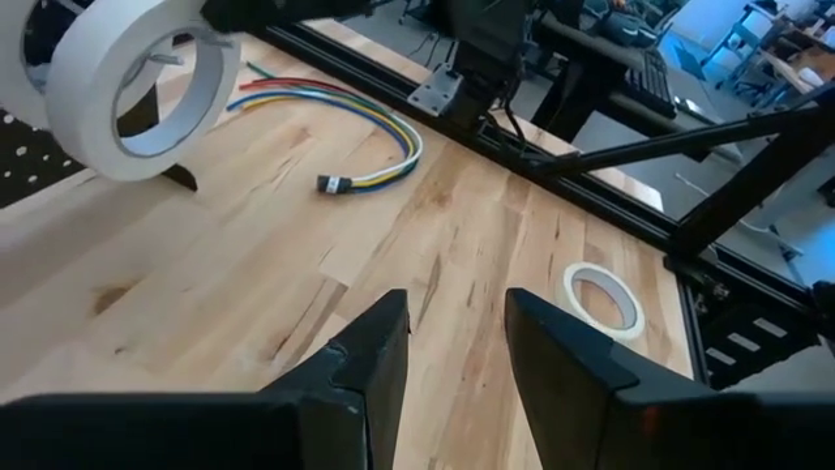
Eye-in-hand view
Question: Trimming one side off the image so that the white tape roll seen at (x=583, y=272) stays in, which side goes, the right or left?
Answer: left

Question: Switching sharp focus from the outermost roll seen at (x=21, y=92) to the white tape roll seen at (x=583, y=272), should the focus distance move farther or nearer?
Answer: farther

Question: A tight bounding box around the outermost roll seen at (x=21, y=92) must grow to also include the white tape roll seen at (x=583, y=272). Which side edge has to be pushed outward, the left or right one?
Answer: right

